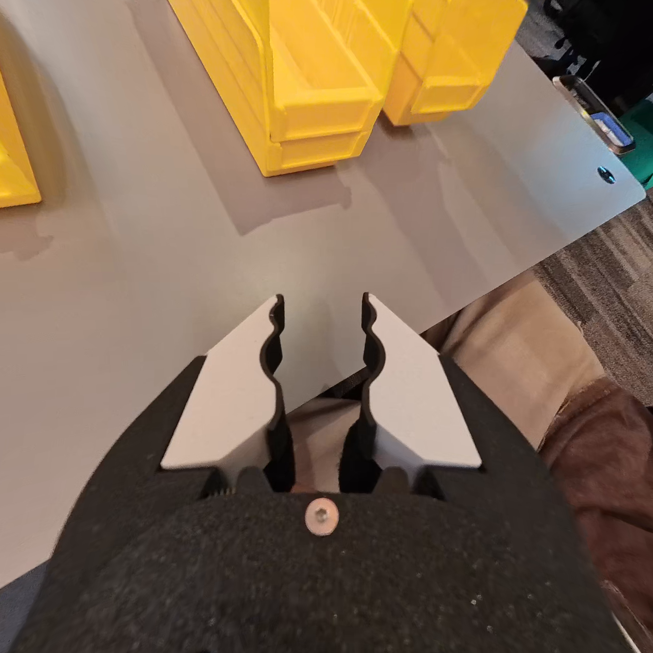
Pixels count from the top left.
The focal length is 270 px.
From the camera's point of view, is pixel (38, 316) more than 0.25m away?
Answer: no
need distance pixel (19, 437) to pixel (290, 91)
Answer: Just about 36.4cm.
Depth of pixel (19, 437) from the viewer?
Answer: 15.1cm from the camera.
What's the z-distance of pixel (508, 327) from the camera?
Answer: That's 33.2cm.
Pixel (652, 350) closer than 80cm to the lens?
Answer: no
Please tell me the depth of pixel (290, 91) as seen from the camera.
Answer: It's roughly 29.0cm from the lens.
